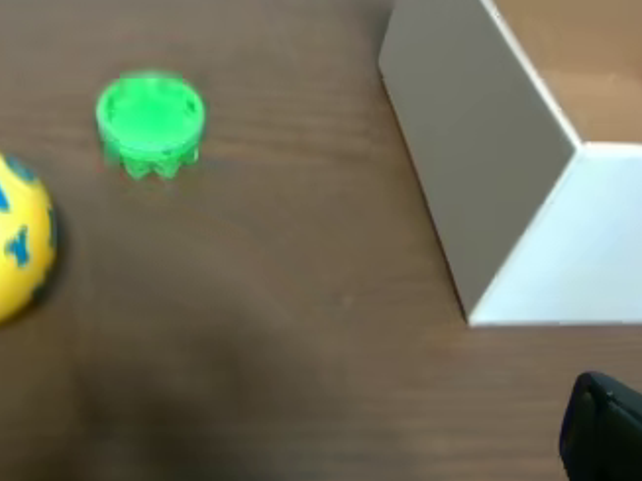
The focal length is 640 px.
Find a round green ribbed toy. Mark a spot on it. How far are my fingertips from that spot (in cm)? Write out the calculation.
Where the fingertips would meet: at (244, 407), depth ≈ 9.5 cm
Round green ribbed toy: at (152, 112), depth ≈ 30.8 cm
Forward = object depth − fingertip depth = 30.8 − 9.5 = 21.3 cm
Right of the fingertips ≈ -4.6 cm
Down from the fingertips ≈ -6.7 cm
Total distance = √(forward² + right² + down²) = √(21.3² + (-4.6)² + (-6.7)²) = 22.8 cm
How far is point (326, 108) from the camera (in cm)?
36.3
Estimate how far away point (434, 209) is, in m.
0.309
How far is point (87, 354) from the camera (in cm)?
24.2
